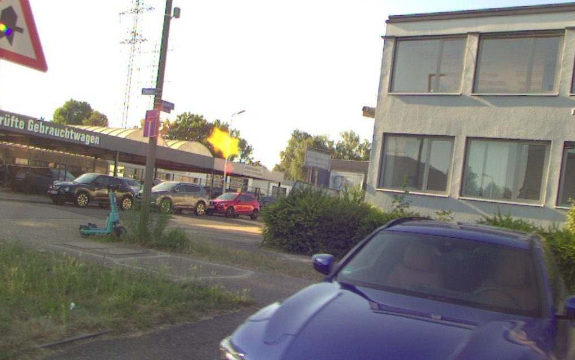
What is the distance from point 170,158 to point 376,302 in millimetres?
39696

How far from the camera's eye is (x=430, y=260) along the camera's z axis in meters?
4.62

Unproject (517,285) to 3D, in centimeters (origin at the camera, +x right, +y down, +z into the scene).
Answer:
(187, 83, 440)

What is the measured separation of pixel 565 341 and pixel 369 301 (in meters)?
1.14

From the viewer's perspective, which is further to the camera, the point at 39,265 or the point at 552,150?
the point at 552,150

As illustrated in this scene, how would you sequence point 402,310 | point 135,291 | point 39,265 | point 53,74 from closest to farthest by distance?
point 402,310 → point 53,74 → point 135,291 → point 39,265

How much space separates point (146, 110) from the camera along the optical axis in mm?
12541

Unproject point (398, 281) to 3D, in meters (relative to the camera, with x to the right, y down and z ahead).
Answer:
(0.98, 0.85, 4.78)

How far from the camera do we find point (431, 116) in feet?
58.9

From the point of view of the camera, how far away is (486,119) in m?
17.0

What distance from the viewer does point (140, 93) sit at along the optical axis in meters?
12.9

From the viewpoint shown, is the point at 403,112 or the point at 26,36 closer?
the point at 26,36

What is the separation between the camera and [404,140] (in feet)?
61.5

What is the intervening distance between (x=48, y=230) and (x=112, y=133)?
26.6m

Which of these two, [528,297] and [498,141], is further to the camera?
[498,141]

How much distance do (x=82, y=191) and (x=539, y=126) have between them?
18624mm

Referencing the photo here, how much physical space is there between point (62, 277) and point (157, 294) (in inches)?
44.6

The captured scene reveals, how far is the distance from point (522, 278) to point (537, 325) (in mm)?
1398

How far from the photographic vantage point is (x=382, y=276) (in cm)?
448

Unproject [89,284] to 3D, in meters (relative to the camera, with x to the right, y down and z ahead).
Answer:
(-2.53, 1.29, 7.13)

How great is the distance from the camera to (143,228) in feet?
39.3

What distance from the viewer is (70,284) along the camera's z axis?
6736mm

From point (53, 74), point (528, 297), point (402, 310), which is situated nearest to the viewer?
point (402, 310)
